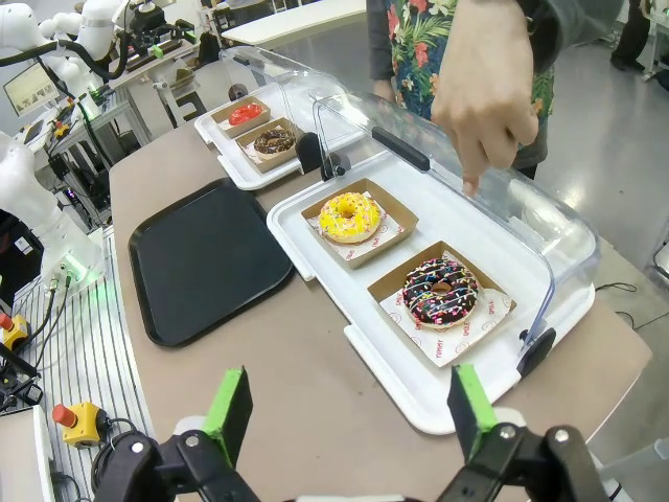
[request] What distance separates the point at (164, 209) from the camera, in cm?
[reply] 72.8
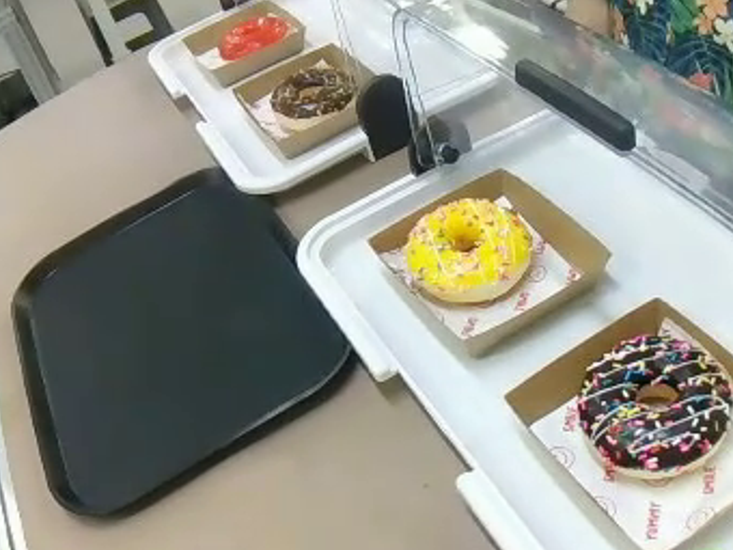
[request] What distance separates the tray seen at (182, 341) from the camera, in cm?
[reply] 62.0
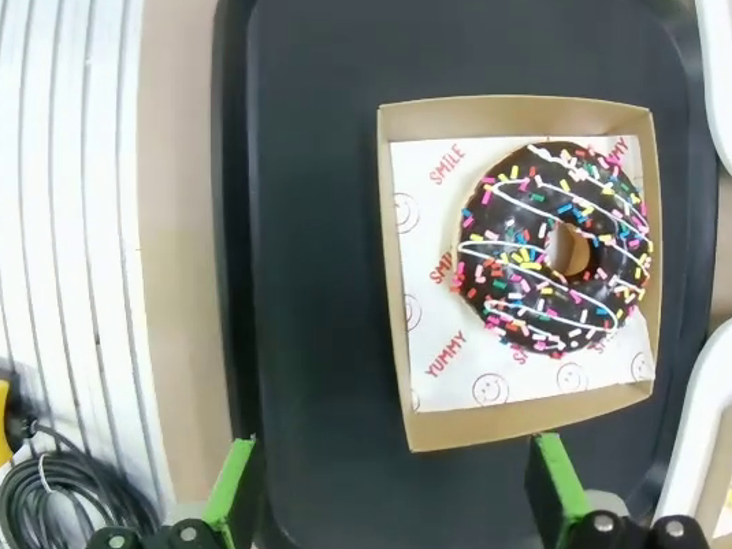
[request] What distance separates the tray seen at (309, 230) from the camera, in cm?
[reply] 21.6
